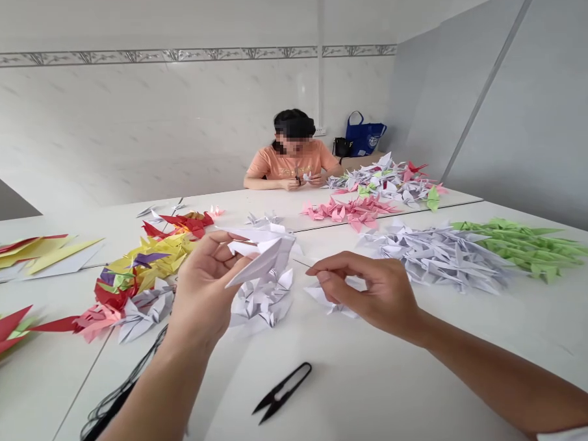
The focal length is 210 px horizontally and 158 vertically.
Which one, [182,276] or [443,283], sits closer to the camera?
[182,276]

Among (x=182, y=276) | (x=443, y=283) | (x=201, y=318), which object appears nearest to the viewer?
(x=201, y=318)

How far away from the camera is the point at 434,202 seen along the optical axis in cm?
78.6

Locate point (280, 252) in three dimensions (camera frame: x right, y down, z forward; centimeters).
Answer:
(-1.2, 3.8, 18.1)

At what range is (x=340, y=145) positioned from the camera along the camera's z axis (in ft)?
6.909

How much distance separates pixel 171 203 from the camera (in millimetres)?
1022

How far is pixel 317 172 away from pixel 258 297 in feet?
3.569

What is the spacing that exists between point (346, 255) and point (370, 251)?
15.82 inches

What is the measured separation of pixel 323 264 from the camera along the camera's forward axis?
190mm

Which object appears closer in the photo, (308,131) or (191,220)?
(191,220)

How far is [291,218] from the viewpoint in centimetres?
74.9

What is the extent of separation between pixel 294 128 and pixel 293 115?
0.080 m

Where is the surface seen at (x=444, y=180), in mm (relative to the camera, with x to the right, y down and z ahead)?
(1177, -416, 1651)

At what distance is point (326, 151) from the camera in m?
1.248

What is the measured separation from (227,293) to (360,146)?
2251 mm

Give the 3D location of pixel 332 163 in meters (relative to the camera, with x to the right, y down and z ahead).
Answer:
(0.233, -0.459, 1.266)

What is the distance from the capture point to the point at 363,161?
7.035ft

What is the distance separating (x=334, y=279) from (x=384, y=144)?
2.584 m

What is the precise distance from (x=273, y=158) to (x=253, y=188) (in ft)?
0.860

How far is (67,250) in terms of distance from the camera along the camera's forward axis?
67.9 cm

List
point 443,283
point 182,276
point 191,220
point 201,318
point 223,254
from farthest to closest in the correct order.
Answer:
point 191,220, point 443,283, point 223,254, point 182,276, point 201,318

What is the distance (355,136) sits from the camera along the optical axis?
2.062 m
